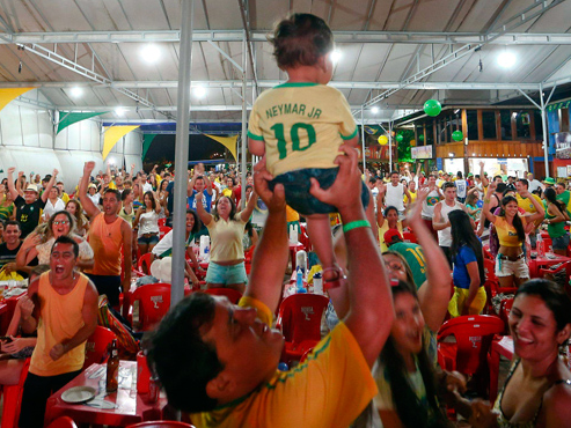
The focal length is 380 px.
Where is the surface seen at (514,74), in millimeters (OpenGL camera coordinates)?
(8985, 5457, -14510)

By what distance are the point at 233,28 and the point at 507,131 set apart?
17.4 meters

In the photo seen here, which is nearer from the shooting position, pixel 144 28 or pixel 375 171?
pixel 144 28

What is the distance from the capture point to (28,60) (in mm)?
12366

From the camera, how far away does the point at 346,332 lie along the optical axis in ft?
2.52

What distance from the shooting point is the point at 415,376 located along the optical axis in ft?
3.94

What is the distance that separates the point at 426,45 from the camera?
1199cm

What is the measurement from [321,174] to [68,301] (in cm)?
227

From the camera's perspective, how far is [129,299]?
412cm

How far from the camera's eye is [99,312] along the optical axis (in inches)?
115

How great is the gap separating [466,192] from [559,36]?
439 cm

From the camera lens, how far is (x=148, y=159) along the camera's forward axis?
2816cm

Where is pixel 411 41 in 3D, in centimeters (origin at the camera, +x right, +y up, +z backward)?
(297, 406, -878)

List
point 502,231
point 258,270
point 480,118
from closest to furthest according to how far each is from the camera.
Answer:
1. point 258,270
2. point 502,231
3. point 480,118

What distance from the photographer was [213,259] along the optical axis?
415 cm

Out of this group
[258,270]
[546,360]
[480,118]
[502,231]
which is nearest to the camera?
[258,270]

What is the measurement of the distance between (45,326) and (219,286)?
1.74m

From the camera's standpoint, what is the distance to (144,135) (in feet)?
84.2

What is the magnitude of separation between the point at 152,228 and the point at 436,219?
4.73 m

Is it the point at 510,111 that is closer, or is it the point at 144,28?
the point at 144,28

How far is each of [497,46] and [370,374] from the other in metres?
14.2

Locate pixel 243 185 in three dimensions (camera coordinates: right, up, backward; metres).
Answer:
(-0.81, 0.55, -7.40)

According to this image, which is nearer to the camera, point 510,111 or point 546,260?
point 546,260
